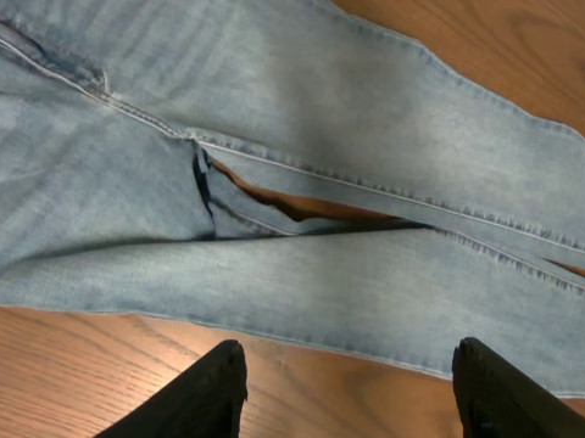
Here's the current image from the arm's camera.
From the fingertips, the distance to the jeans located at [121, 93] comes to 38.7 cm.
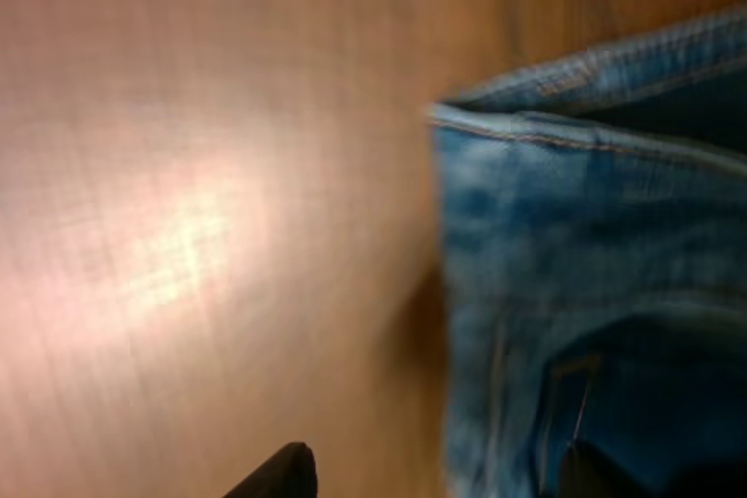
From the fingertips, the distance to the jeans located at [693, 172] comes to 7.2 cm.
